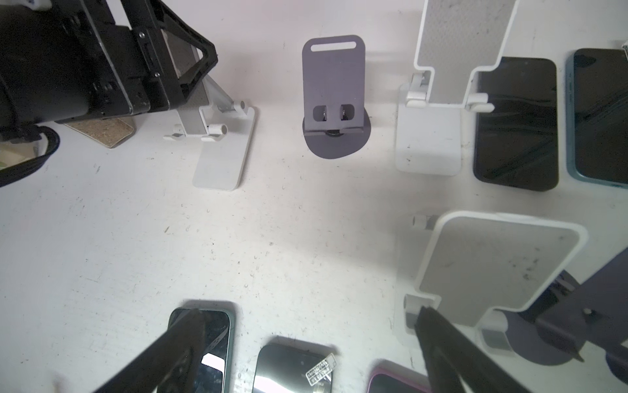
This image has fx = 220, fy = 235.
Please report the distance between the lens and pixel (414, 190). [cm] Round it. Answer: around 24 centimetres
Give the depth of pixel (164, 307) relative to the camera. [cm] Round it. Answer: around 25 centimetres
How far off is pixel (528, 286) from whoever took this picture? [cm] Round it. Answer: around 13 centimetres
